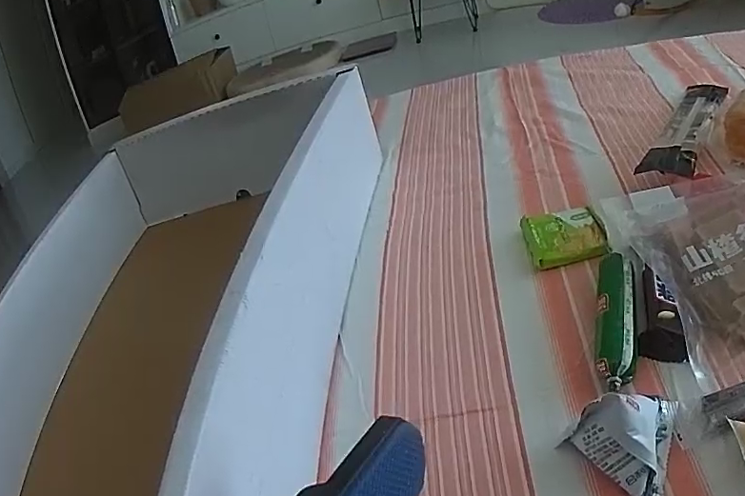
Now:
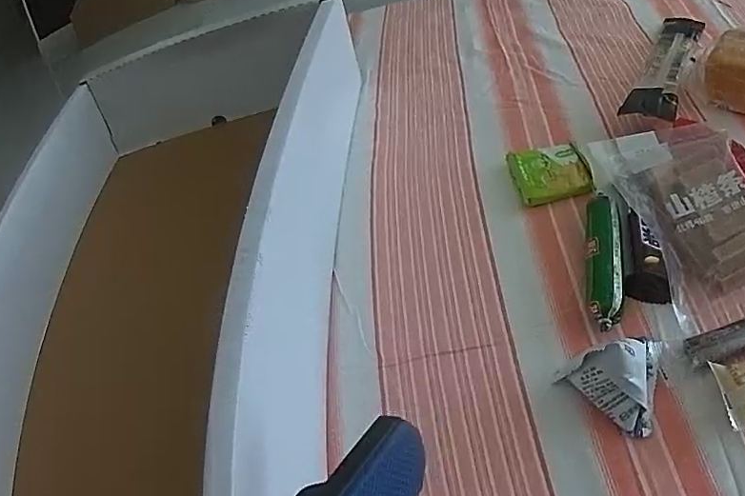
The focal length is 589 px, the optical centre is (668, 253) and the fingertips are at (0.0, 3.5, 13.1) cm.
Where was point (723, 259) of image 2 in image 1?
out of view
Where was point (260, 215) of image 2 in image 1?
[252, 262]
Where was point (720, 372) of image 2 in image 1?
[741, 430]
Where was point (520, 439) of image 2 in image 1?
out of view
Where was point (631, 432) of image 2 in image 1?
out of view
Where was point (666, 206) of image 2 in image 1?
[682, 259]
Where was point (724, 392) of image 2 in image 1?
out of view
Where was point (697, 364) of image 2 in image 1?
[716, 422]
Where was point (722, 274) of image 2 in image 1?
out of view
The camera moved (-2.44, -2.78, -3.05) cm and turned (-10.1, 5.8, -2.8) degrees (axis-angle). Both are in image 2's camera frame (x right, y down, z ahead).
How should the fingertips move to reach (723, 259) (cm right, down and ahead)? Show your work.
Match in image 1: out of view, so can't triangulate
Depth by eye: about 36.0 cm
Right of the camera = (x - centre x) * depth / focal length = (723 - 668) * 36.0 / 589 = 3.4 cm
Down from the camera = (y - centre y) * depth / focal length = (259 - 253) * 36.0 / 589 = 0.4 cm
Offset = (right, down, depth) - fingertips = (3.4, 0.4, 36.0) - (0.0, 3.5, 13.1) = (3.4, -3.1, 22.9) cm
Between the fingers? no
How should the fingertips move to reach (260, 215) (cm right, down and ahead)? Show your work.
Match in image 1: (252, 262)
Lens distortion: too large to triangulate
Depth by eye: about 24.6 cm
Right of the camera: about -20.7 cm
Down from the camera: about -1.9 cm
Offset = (right, down, depth) - fingertips = (-20.7, -1.9, 24.6) - (0.0, 3.5, 13.1) = (-20.7, -5.4, 11.5) cm
Between the fingers? no
